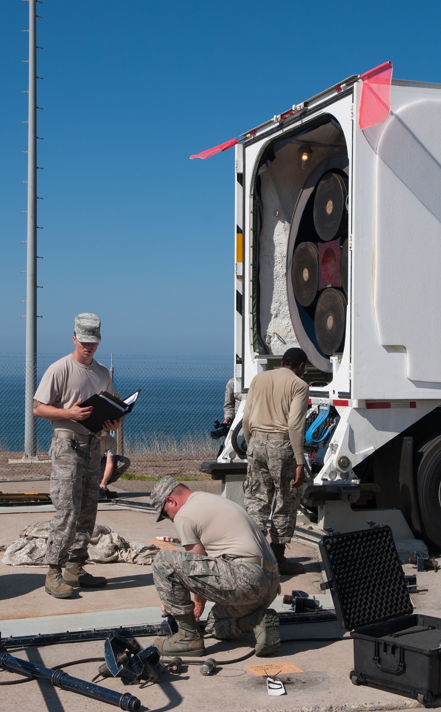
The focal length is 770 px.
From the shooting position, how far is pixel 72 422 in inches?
202

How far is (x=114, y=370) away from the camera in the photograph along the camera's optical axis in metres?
14.0

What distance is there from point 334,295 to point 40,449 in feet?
31.4

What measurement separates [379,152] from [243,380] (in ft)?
8.95

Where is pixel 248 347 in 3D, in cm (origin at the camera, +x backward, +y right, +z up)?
(-775, 29, 9)

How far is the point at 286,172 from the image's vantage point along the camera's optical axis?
25.9 ft

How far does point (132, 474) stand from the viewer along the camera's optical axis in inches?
459

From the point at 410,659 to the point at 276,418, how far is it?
101 inches

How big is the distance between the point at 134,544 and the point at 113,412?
5.30 feet

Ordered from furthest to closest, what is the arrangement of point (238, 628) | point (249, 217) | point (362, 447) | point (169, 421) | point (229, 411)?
1. point (169, 421)
2. point (229, 411)
3. point (249, 217)
4. point (362, 447)
5. point (238, 628)

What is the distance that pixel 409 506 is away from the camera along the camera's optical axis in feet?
21.1

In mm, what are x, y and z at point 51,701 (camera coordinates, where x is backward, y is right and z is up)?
(-3415, -755, -1541)

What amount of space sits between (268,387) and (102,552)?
6.07ft

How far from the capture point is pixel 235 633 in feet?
13.7

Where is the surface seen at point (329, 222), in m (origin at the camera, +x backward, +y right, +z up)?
(-7.28, 1.04, 1.27)

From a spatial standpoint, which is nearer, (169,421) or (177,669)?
(177,669)

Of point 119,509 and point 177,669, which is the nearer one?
point 177,669

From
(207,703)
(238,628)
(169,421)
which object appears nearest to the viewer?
(207,703)

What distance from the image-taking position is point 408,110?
6.24m

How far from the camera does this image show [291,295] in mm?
7916

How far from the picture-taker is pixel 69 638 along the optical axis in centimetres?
411

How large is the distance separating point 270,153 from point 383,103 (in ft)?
5.50

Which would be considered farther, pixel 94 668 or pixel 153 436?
pixel 153 436
